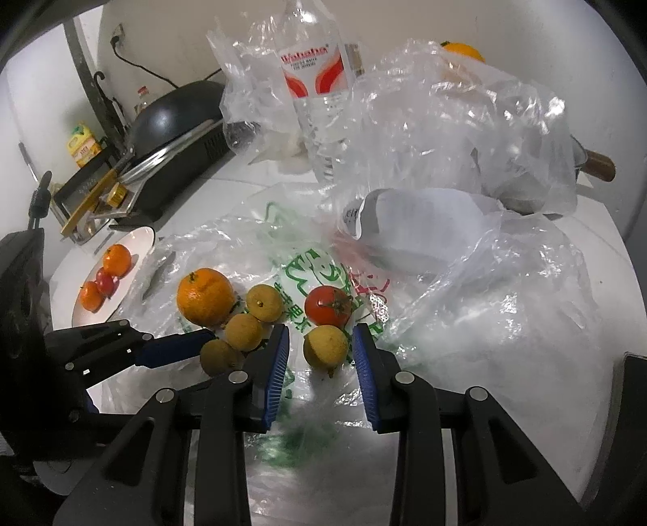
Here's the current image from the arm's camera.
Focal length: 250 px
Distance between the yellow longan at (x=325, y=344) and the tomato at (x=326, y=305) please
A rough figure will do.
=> 2 cm
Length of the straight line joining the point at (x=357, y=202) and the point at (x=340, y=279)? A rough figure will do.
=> 6 cm
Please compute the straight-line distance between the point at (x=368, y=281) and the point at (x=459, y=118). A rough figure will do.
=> 11 cm
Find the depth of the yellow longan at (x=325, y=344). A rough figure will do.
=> 13 cm
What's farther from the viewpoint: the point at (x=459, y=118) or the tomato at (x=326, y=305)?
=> the tomato at (x=326, y=305)
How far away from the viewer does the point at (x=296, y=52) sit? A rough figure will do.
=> 14 cm
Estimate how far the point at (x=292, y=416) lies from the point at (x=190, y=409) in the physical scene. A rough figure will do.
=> 8 cm
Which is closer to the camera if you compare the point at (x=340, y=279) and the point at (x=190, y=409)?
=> the point at (x=190, y=409)
